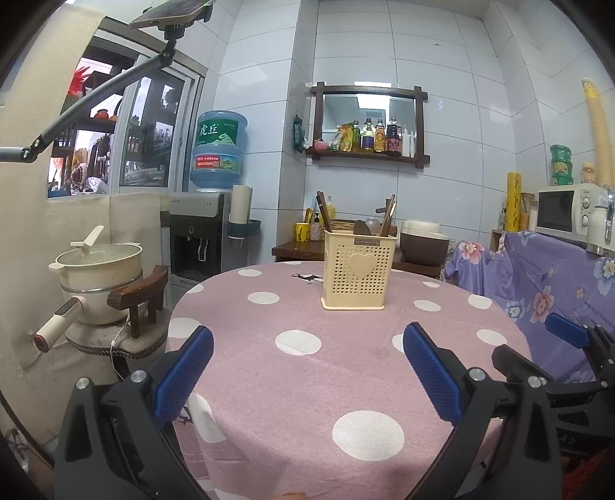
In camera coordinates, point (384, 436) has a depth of 17.2 cm.
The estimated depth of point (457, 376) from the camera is 6.6 cm.
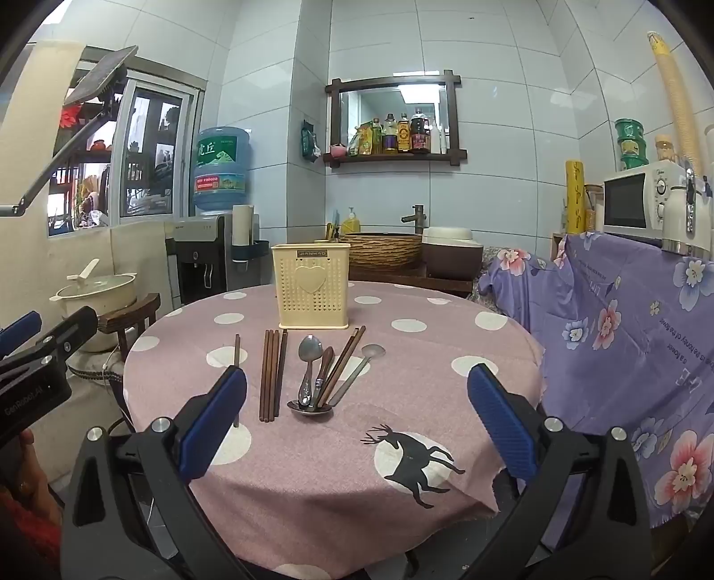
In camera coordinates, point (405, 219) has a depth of 128.6 cm.
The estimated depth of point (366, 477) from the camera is 18.7 cm.
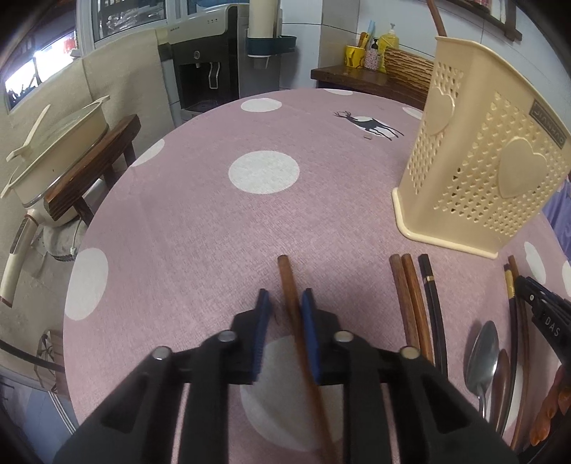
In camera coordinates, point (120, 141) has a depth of 26.8 cm.
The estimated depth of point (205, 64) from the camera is 54.1 cm.
